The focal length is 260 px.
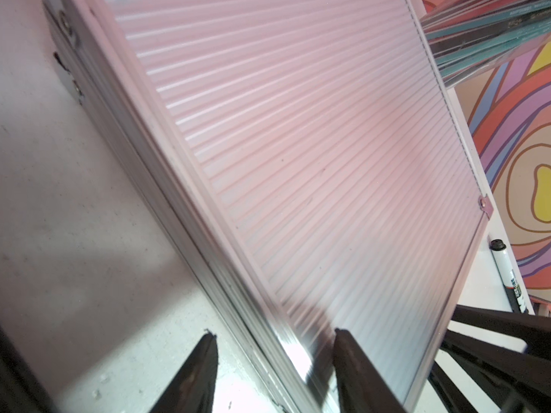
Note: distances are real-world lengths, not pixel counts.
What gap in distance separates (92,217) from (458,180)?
0.223m

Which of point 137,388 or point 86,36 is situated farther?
point 137,388

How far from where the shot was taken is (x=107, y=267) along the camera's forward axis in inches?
4.39

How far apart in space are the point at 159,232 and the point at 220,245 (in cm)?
6.4

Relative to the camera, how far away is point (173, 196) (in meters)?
0.078

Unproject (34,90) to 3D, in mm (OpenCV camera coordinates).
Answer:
(-102, -46, 105)

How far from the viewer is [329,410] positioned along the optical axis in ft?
0.287

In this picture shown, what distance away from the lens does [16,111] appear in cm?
10.1

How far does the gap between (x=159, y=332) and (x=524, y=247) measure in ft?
1.963

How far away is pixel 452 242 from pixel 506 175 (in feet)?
1.260

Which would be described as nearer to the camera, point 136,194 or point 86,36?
point 86,36

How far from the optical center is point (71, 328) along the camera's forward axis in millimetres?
102

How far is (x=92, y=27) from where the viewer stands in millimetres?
64

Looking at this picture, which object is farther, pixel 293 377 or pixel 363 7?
pixel 363 7

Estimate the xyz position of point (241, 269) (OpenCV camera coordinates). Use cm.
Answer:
(-1.0, 1.8, 7.7)

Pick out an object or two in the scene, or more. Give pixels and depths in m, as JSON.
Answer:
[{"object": "marker", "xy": [507, 275], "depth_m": 0.355}]

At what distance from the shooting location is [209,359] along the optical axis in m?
0.086

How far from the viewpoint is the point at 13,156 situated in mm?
99
